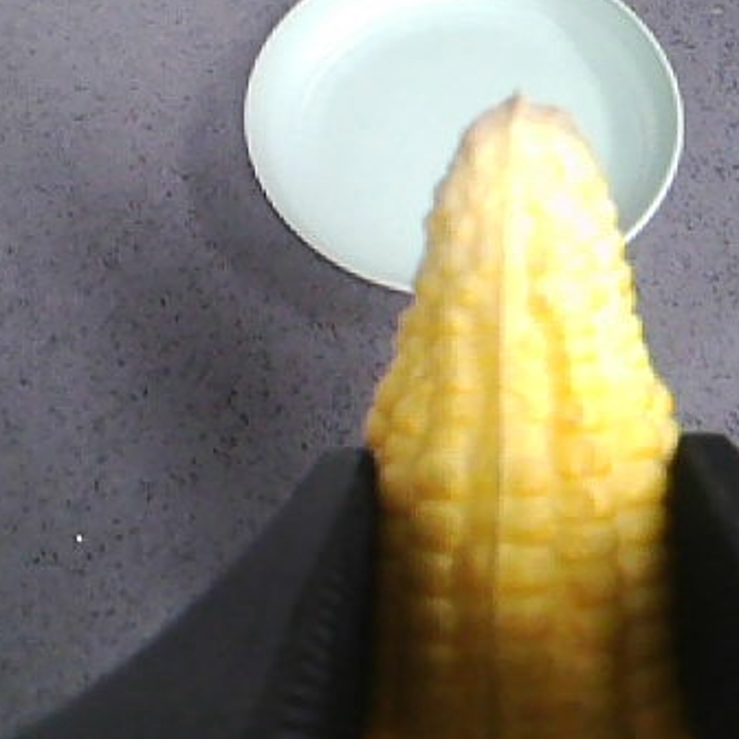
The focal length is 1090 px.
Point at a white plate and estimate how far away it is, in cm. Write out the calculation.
Position in the image: (368, 80)
Edge pixels: (251, 157), (666, 57)
Size in pixels = sqrt((666 - 251)^2 + (157 - 57)^2) = 427 px
Physical size: about 19.5 cm
Distance from the camera = focal length * physical size / size in pixels = 1090 * 19.5 / 427 = 49.8 cm
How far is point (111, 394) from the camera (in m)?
0.440
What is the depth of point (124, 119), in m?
0.509
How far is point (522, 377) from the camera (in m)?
0.108
